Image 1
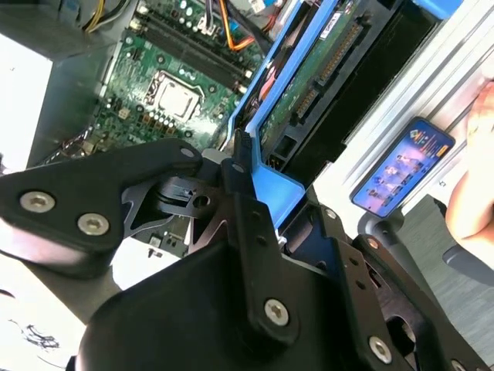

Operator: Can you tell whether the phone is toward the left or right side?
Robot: Right.
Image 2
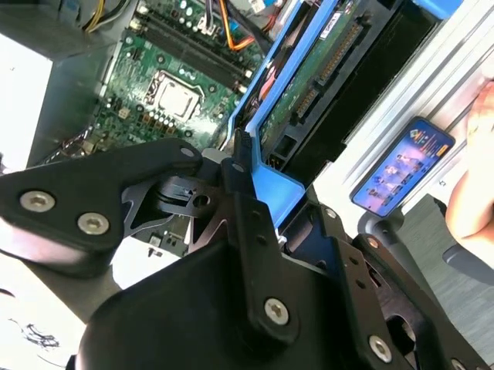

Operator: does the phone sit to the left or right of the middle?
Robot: Right.
